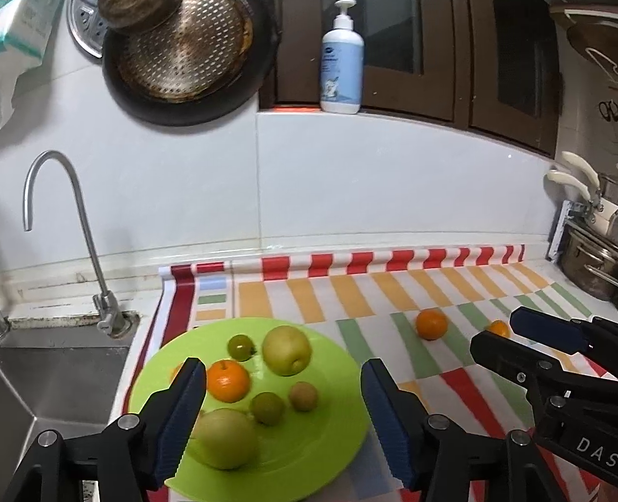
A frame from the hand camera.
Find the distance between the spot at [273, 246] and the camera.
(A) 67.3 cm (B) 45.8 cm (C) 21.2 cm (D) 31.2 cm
(B) 45.8 cm

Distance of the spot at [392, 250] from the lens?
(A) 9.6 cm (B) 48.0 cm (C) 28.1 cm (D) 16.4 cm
(B) 48.0 cm

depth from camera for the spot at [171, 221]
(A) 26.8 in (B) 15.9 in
(B) 15.9 in

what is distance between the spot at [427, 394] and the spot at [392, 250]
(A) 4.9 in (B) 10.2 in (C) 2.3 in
(B) 10.2 in

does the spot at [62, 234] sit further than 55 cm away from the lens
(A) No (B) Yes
(A) No

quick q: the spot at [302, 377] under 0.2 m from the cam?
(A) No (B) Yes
(A) No

